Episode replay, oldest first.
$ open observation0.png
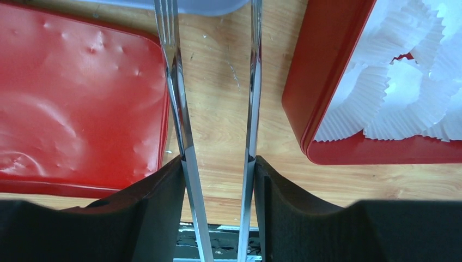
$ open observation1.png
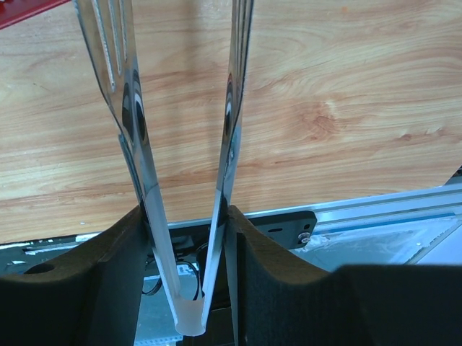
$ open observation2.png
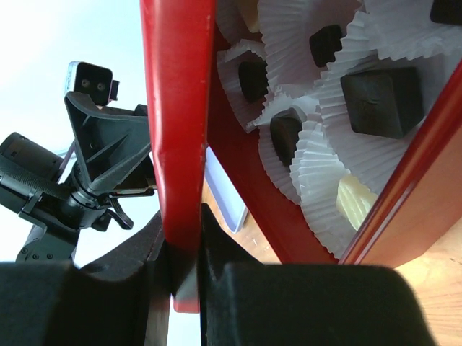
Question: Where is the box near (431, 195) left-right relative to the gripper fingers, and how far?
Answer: Right by 0.082 metres.

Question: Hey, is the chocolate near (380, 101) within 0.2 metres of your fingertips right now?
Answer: Yes.

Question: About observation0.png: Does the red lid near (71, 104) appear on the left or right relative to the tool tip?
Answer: Left.

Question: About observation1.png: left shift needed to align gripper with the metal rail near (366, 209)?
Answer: No.

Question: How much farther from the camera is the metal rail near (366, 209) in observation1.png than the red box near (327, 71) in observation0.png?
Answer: 0.211 metres.

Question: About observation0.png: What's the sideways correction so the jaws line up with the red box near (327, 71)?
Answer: Right by 0.061 metres.

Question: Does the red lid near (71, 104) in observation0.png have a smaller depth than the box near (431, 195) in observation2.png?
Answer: No.

